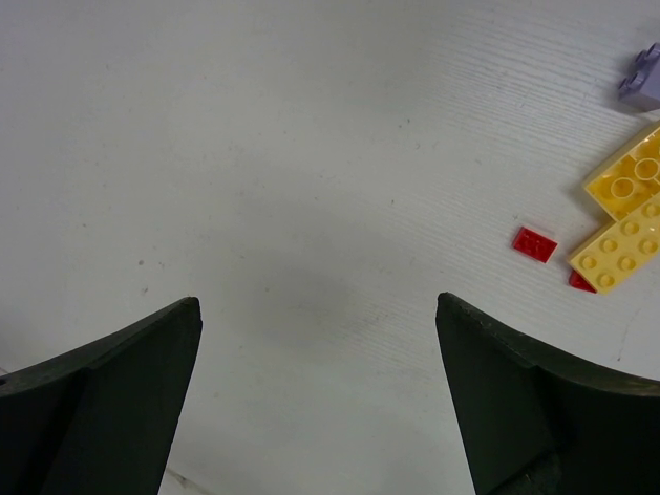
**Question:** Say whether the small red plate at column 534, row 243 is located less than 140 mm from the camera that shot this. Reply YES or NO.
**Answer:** NO

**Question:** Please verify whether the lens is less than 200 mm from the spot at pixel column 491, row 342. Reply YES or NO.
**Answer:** YES

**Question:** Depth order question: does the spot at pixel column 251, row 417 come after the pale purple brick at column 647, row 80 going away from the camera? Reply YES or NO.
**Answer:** YES

